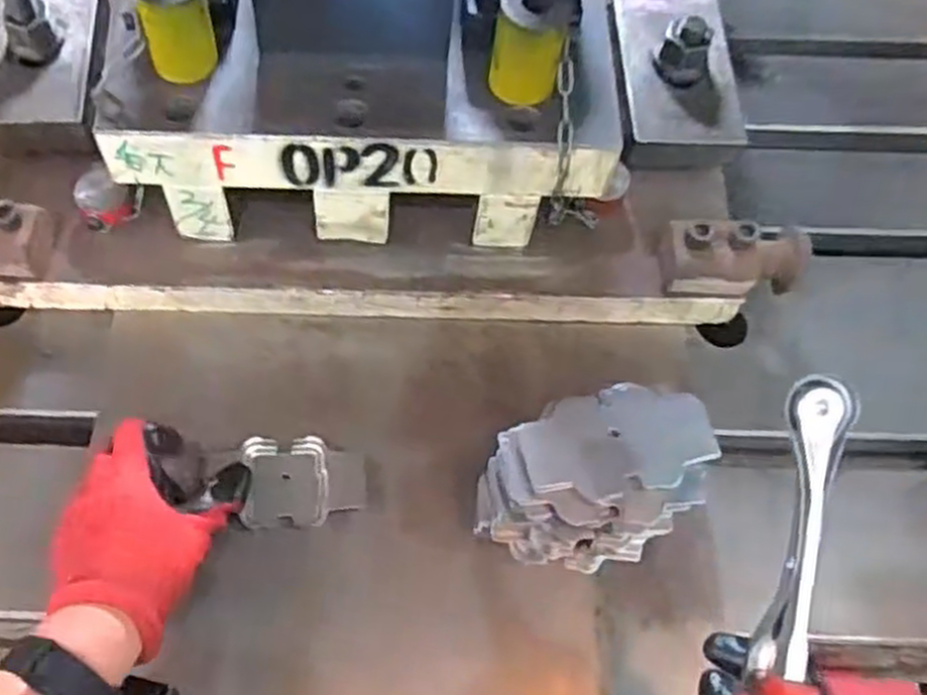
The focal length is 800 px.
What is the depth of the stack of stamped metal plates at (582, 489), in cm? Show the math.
Edge pixels: (477, 483), (705, 483)
Actual span ~ 13.7 cm
Apparent span = 705 - 477 = 228 px
Distance from the camera = focal length * actual span / apparent span = 800 * 13.7 / 228 = 48.1 cm
